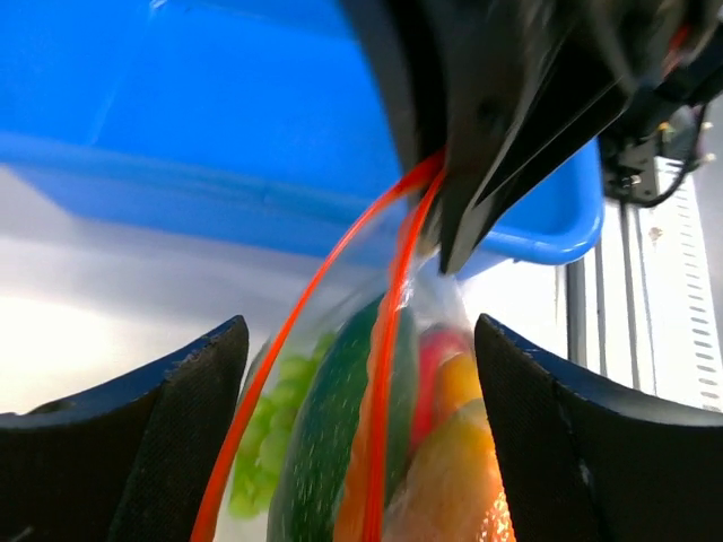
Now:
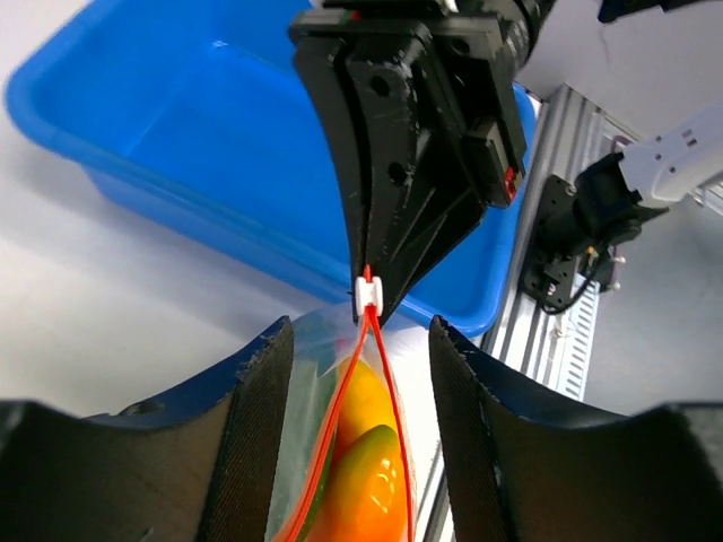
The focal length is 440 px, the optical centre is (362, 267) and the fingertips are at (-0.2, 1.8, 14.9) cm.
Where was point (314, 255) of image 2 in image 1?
[335, 203]
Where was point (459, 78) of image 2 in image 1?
out of view
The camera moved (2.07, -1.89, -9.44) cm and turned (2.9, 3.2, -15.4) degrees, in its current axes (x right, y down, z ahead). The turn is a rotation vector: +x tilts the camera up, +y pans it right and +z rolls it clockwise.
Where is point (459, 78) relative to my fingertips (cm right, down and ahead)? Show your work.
In image 1: out of view, so can't triangulate
Estimated depth ≈ 16.0 cm
Right of the camera = (x - centre x) × depth / focal length = (459 - 362) × 16.0 / 440 = 3.5 cm
Down from the camera = (y - centre y) × depth / focal length = (78 - 267) × 16.0 / 440 = -6.9 cm
From the fingertips = (right, down, depth) - fingertips = (3.5, -6.9, 16.0) - (-0.2, 1.8, 14.9) = (3.7, -8.7, 1.1) cm
Between the fingers? no
